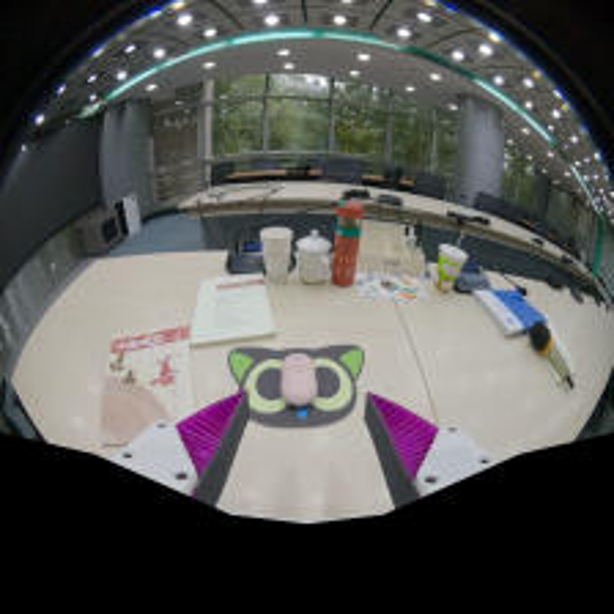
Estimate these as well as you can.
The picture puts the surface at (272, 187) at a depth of 6 feet.
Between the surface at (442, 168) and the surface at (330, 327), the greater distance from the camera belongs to the surface at (442, 168).
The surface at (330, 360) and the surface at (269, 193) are 5 feet apart.
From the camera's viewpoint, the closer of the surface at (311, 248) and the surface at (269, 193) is the surface at (311, 248).
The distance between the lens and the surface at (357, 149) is 14 feet.
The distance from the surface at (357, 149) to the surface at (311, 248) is 16 feet.
